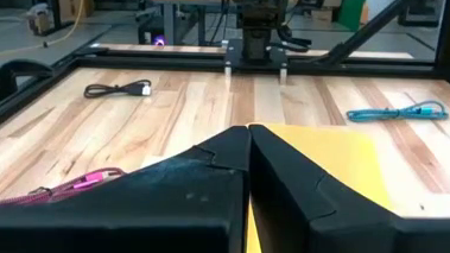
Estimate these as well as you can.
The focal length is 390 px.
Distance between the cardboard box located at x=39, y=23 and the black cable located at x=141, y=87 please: approx 4.47 meters
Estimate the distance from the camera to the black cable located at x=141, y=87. That's 0.65 meters.
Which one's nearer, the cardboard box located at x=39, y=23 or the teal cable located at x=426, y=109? The teal cable, by the look of it.
